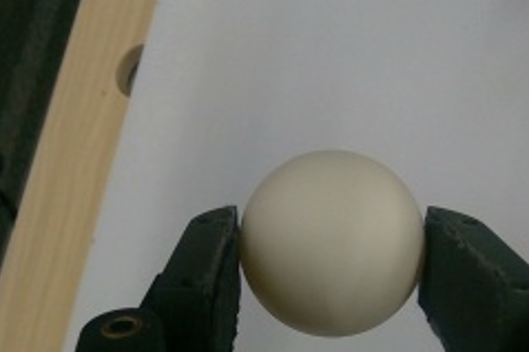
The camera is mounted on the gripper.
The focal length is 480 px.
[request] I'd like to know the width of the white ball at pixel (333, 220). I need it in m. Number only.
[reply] 0.035
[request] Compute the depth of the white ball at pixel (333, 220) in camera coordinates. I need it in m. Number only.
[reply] 0.087
